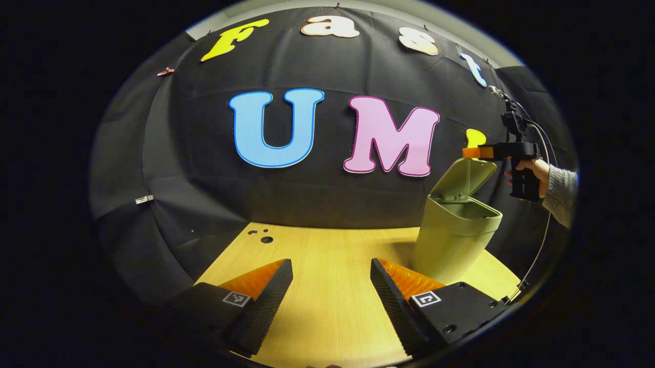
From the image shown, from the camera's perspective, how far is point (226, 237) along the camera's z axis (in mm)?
649

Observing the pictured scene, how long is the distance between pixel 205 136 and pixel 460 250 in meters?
0.901

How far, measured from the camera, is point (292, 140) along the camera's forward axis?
49.1 cm

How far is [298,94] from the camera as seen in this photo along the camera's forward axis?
436 mm

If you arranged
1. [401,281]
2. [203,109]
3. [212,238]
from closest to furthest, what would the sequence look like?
[401,281], [203,109], [212,238]

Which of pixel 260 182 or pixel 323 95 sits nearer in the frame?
pixel 323 95

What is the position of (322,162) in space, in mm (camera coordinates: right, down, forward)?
(-23, -101, 538)

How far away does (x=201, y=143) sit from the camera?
471mm

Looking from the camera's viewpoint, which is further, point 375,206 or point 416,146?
point 375,206

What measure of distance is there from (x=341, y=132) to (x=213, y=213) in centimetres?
65.1

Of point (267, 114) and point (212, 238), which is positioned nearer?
point (267, 114)

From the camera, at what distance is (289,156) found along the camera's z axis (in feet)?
1.670

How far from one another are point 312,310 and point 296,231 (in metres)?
0.397

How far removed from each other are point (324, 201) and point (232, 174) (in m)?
0.366

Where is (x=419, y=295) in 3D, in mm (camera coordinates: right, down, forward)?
(55, 74, 67)

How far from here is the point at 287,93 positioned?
43.2 cm

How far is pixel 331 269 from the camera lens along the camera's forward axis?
1.465 ft

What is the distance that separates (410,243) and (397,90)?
0.670 metres

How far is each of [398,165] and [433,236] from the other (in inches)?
11.87

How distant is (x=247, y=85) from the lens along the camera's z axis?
40.3 cm

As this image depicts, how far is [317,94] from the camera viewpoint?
1.444 feet

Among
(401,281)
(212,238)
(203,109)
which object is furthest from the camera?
(212,238)

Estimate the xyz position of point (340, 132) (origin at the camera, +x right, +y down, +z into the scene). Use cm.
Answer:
(3.6, -20.8, 49.9)
